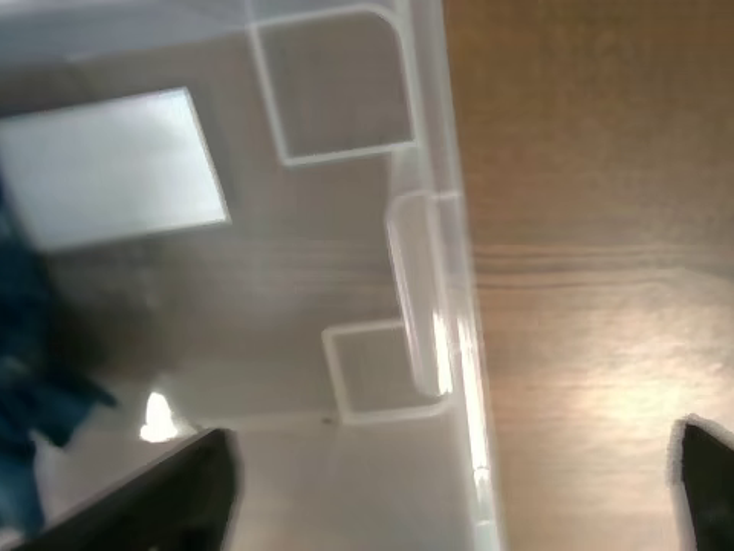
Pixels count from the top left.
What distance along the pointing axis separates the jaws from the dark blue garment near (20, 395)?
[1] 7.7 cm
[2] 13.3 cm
[2] 13.3 cm
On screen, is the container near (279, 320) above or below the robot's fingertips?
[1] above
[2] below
[1] above
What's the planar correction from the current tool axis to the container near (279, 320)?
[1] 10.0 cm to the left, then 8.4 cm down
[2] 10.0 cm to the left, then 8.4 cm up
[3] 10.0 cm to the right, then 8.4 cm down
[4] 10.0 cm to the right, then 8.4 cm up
[1] 10.0 cm to the left, then 8.4 cm down
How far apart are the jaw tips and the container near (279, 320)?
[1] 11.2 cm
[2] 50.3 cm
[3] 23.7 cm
[3] 23.7 cm
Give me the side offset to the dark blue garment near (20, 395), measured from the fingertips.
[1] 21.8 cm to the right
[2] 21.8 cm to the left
[2] 21.8 cm to the left
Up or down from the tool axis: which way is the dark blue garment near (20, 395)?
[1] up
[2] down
[2] down
